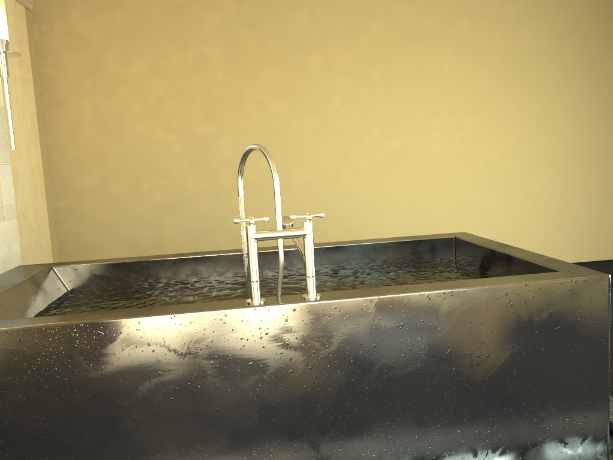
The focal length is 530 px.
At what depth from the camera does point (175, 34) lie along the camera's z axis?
4585 mm

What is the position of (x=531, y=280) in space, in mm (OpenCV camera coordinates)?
(686, 177, 1620)

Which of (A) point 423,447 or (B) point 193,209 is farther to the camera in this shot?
(B) point 193,209

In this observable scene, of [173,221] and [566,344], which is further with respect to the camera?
[173,221]

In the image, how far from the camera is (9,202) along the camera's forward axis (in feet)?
9.75

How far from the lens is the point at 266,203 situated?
15.9 feet

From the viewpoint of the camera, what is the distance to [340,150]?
4.88 meters

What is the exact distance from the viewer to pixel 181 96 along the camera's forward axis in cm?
465

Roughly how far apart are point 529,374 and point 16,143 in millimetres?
3774

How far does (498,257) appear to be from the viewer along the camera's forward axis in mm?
2148

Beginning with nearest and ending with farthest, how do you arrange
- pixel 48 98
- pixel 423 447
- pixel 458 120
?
1. pixel 423 447
2. pixel 48 98
3. pixel 458 120

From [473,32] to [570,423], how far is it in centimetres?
409

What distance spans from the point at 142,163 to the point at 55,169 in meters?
0.73

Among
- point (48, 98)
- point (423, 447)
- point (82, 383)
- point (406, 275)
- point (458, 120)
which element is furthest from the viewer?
point (458, 120)

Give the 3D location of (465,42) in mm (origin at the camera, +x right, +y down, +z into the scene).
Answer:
(1472, -1663, 4916)

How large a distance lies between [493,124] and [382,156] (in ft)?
3.67

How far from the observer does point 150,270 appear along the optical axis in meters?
2.41

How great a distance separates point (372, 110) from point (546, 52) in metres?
1.77

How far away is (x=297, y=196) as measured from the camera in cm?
487

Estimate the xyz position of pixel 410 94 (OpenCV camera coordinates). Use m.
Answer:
(0.96, -1.17, 4.90)

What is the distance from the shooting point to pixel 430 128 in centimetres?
496

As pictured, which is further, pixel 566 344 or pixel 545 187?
pixel 545 187

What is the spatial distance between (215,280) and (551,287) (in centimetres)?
140
